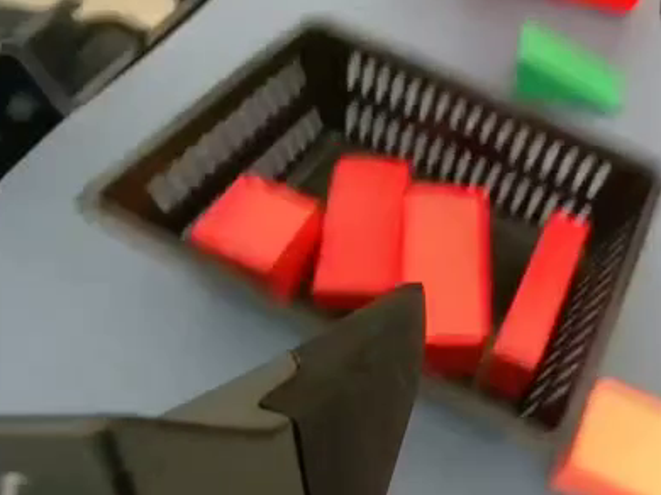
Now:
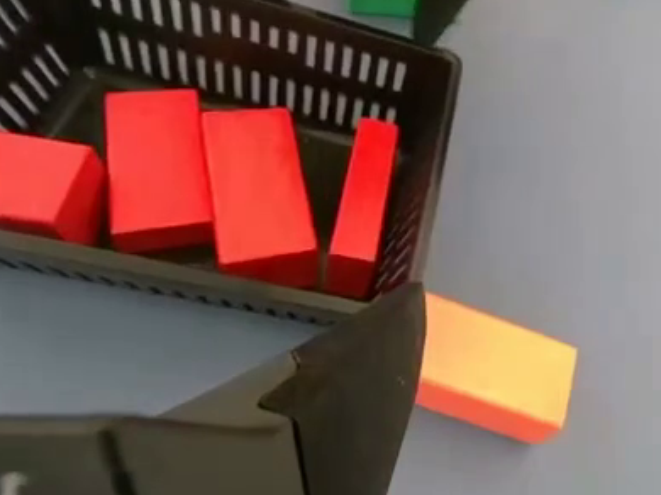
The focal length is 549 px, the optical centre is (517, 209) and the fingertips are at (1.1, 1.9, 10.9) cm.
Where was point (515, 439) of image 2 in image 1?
out of view
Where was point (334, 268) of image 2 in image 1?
[496, 361]
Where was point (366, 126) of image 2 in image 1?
[556, 218]
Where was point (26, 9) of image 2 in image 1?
[306, 78]
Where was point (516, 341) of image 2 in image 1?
out of view
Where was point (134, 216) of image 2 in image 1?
[333, 275]
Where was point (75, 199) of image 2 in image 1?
[292, 252]
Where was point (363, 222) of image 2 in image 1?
[535, 318]
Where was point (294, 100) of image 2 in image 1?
[493, 185]
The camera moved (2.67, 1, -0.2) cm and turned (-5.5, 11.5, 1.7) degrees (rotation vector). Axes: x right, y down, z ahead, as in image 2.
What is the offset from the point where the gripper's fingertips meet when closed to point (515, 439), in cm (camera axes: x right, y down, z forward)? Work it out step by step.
Same point in image 1: out of view, so can't triangulate
Depth by eye ~ 19.3 cm
Right of the camera = (x - centre x) * depth / focal length = (515 - 517) * 19.3 / 549 = -0.1 cm
Down from the camera = (y - centre y) * depth / focal length = (439 - 209) * 19.3 / 549 = 8.1 cm
From the fingertips = (right, down, depth) - fingertips = (-0.1, 8.1, 19.3) - (1.1, 1.9, 10.9) = (-1.2, 6.2, 8.4) cm
Between the fingers? no
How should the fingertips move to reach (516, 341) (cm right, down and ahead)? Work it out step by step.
Same point in image 1: out of view, so can't triangulate
Depth by eye ~ 18.1 cm
Right of the camera = (x - centre x) * depth / focal length = (516 - 517) * 18.1 / 549 = 0.0 cm
Down from the camera = (y - centre y) * depth / focal length = (341 - 209) * 18.1 / 549 = 4.4 cm
From the fingertips = (right, down, depth) - fingertips = (0.0, 4.4, 18.1) - (1.1, 1.9, 10.9) = (-1.1, 2.5, 7.2) cm
Between the fingers? no
